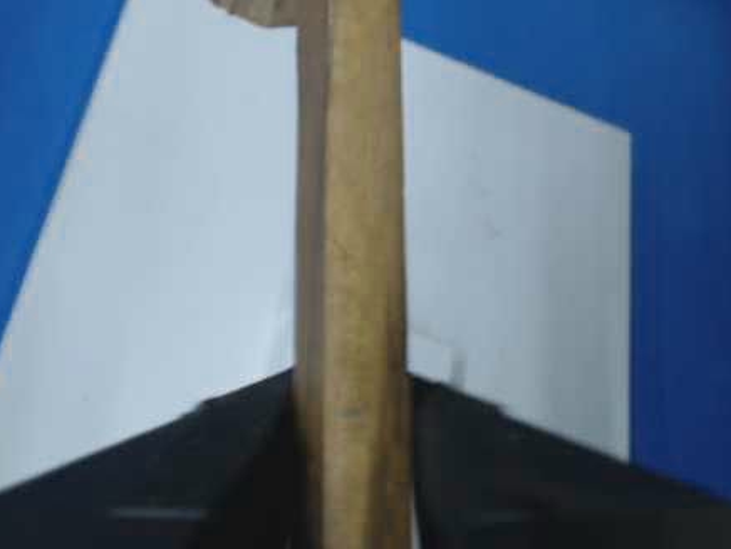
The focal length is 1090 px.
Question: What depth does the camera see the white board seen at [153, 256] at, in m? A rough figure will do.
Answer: About 0.36 meters

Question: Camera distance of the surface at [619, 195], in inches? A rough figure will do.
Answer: About 18 inches

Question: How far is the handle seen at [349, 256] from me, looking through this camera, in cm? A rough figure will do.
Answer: About 13 centimeters

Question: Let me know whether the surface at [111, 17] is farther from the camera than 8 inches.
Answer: Yes

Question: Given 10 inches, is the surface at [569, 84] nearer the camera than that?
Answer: No

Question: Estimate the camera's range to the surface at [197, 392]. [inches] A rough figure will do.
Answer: About 13 inches

